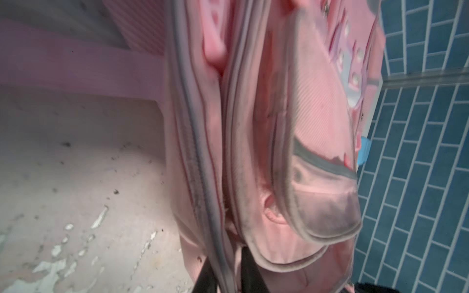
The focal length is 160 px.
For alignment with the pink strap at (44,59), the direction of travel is left.
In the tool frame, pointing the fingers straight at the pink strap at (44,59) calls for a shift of 9.4 centimeters left and 9.3 centimeters up.
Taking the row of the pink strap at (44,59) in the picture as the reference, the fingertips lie below it.
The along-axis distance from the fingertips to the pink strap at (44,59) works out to 3.8 centimeters.
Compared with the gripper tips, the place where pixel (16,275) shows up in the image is lower.
